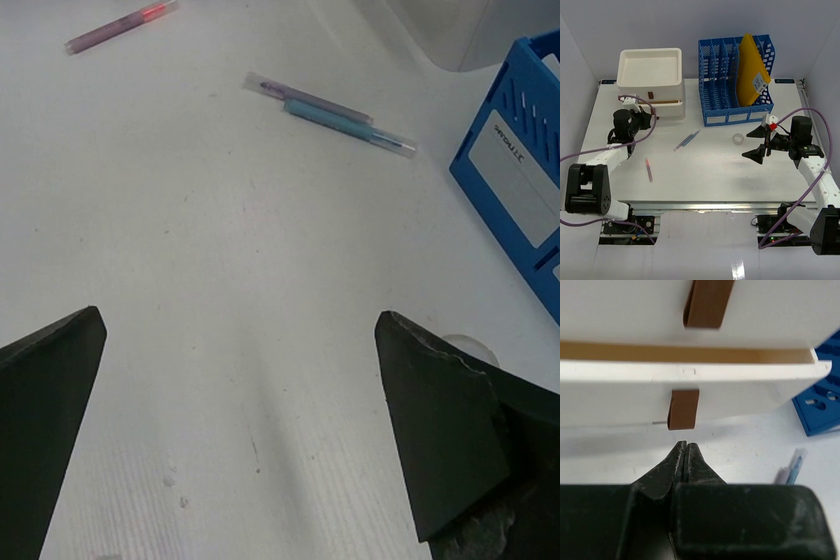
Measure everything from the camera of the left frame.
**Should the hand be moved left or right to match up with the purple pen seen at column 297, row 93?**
right

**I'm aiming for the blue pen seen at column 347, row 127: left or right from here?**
right

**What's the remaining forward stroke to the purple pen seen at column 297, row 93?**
about 30.6 cm

